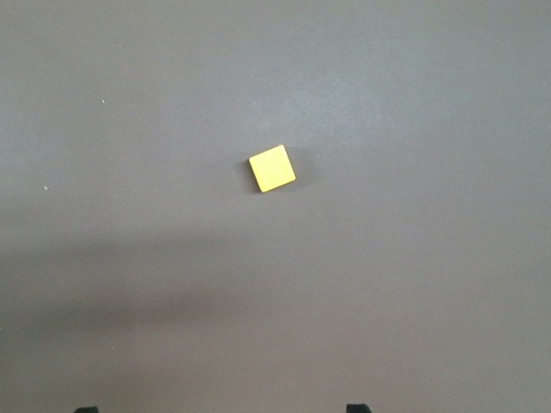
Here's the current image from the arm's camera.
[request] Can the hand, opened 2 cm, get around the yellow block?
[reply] no
